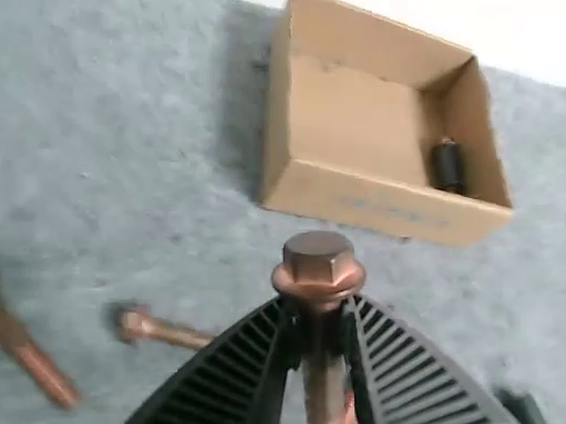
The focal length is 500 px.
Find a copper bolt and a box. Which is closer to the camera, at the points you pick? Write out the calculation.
Copper bolt: pixel (139, 323), depth ≈ 23.0 cm
Box: pixel (370, 91), depth ≈ 39.5 cm
Compare the depths: 23.0 < 39.5
Closer to the camera: copper bolt
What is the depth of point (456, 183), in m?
0.360
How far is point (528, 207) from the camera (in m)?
0.407
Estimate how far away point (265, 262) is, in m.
0.287
